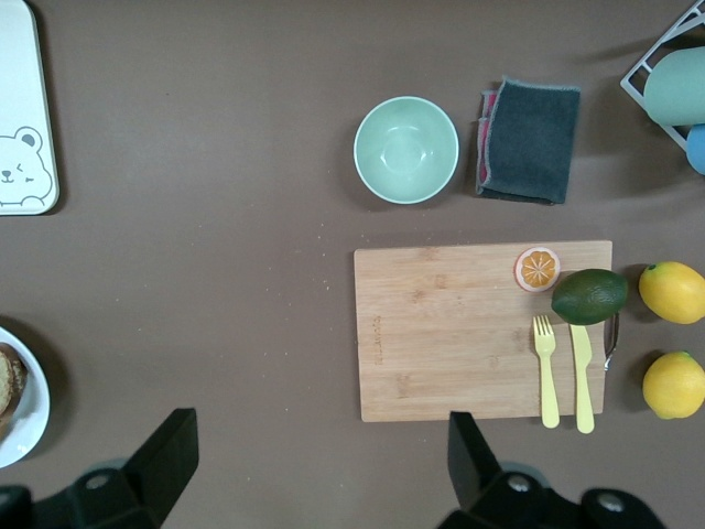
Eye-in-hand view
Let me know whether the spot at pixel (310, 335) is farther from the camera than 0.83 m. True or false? false
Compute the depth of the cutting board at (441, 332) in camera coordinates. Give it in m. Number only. 0.561
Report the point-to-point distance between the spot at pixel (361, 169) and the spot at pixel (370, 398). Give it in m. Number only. 0.305
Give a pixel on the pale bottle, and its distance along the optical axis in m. not in view
